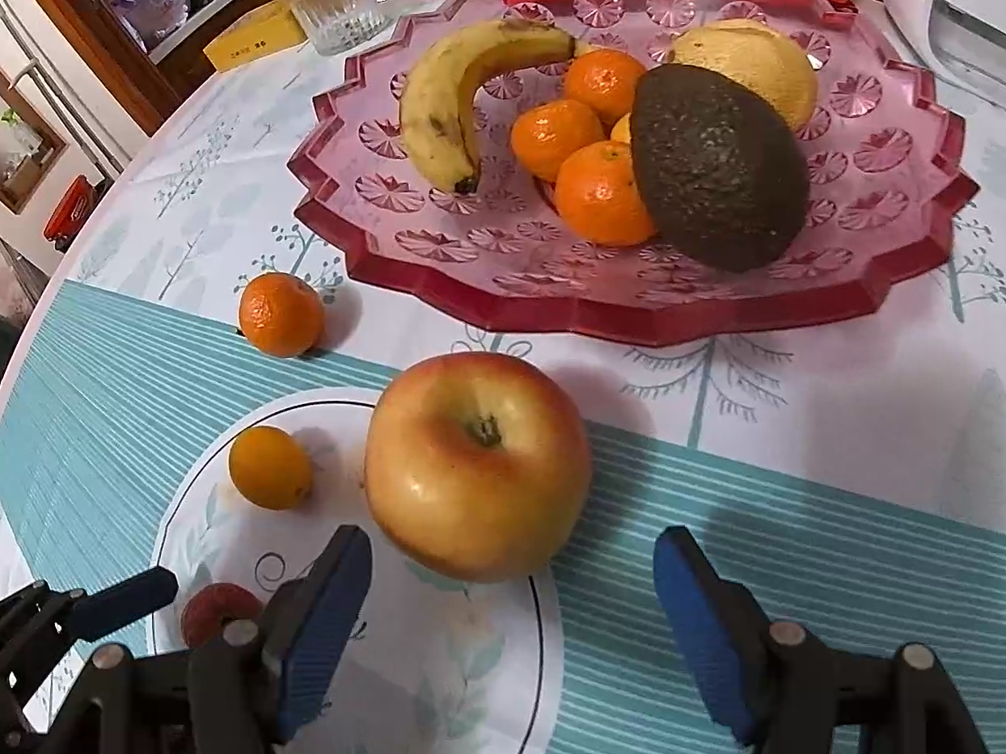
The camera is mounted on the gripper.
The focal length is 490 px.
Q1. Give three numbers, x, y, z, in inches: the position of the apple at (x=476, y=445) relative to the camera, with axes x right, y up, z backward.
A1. (-0.3, -0.4, -4.7)

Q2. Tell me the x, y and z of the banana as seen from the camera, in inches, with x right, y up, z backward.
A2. (-1.2, 4.7, -7.0)

